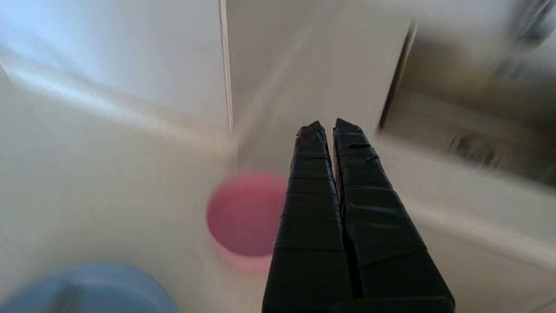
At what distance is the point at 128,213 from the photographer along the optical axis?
47.8 centimetres

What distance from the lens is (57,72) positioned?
58.9 centimetres

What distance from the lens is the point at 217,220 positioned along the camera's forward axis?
1.389ft

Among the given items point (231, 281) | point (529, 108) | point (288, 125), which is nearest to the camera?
point (231, 281)

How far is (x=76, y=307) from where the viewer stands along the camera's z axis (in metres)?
0.39

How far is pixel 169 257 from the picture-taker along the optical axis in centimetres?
43.7

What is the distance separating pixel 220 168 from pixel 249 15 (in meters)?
0.22

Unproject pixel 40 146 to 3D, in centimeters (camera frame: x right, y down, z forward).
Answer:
(-36.3, -1.5, 55.7)

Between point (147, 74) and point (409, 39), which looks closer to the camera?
point (147, 74)

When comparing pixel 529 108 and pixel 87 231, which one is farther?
pixel 529 108

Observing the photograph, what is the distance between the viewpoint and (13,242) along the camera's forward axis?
44.8 centimetres

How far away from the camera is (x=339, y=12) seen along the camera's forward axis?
34.69 inches

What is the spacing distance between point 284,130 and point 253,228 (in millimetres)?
204

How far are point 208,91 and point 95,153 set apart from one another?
0.712ft

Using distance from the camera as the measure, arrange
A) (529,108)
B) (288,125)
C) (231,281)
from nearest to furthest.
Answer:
(231,281), (288,125), (529,108)

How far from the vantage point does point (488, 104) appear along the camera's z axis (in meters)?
0.86

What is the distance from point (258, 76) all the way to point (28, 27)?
34.0 cm

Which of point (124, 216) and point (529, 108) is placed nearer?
point (124, 216)

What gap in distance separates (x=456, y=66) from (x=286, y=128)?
0.51 meters

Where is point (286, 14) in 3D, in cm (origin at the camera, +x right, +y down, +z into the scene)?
(1.5, -23.3, 57.6)

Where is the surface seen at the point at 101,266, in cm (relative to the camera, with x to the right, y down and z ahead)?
(-19.7, 12.3, 40.6)

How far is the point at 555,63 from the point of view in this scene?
30.22 inches

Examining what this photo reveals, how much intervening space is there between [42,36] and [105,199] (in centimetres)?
26.1
